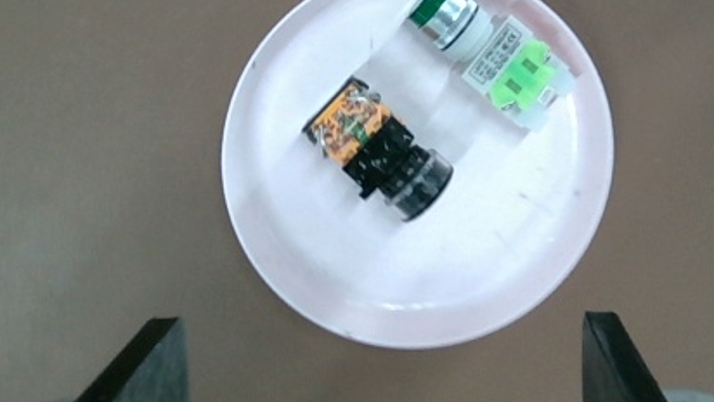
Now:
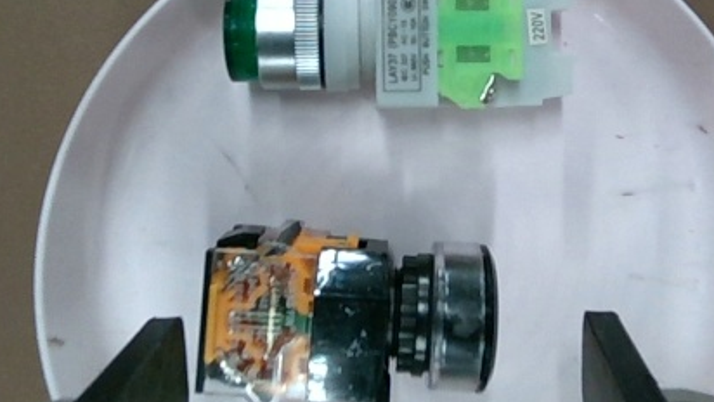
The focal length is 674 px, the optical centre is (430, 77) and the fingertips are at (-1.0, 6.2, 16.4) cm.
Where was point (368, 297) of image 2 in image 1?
[397, 148]
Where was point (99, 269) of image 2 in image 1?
[283, 47]
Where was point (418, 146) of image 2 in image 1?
[453, 103]
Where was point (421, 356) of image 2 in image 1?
[395, 188]
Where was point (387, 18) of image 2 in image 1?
[493, 45]
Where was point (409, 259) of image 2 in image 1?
[418, 147]
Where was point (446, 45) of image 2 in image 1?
[506, 74]
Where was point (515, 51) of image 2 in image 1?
[530, 98]
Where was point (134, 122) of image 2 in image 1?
out of view
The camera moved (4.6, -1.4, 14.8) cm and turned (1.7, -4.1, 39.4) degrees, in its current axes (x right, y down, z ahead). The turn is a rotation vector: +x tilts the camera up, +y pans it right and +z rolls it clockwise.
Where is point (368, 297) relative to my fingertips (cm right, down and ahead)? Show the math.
Match in image 1: (397, 148)
Lens distortion: small
Corrected for the turn = (397, 148) rotated by (-1.7, 4.1, -39.4) degrees = (501, 156)
Disparity in y = 156 - 297 = -141 px
Pixels from centre = 156 - 77 = 79 px
Depth = (focal length * move down - pixels from centre * move ahead) / disparity = (674 * (-1.4) - 79 * 14.8) / (-141) = (-943.6 - 1169.2) / (-141) = -2112.8 / (-141) = 15.0 cm
Right of the camera = (x - centre x) * depth / focal length = (368 - 430) * 15.0 / 674 = -1.4 cm
Down from the camera = (y - centre y) * depth / focal length = (297 - 77) * 15.0 / 674 = 4.9 cm
Offset = (right, down, depth) - fingertips = (-1.4, 4.9, 15.0) - (-1.0, 6.2, 16.4) = (-0.4, -1.3, -1.4) cm
Between the fingers? maybe
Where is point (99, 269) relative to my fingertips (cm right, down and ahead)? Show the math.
Match in image 1: (283, 47)
Lens distortion: small
Corrected for the turn = (283, 47) rotated by (-1.7, 4.1, -39.4) degrees = (350, 149)
Disparity in x = 350 - 99 = 251 px
Pixels from centre = 350 - 430 = -80 px
Depth = (focal length * move right - pixels from centre * move ahead) / disparity = (674 * 4.6 - (-80) * 14.8) / 251 = (3100.4 - (-1184)) / 251 = 4284.4 / 251 = 17.1 cm
Right of the camera = (x - centre x) * depth / focal length = (99 - 430) * 17.1 / 674 = -8.4 cm
Down from the camera = (y - centre y) * depth / focal length = (269 - 77) * 17.1 / 674 = 4.9 cm
Offset = (right, down, depth) - fingertips = (-8.4, 4.9, 17.1) - (-1.0, 6.2, 16.4) = (-7.4, -1.3, 0.7) cm
Between the fingers? no
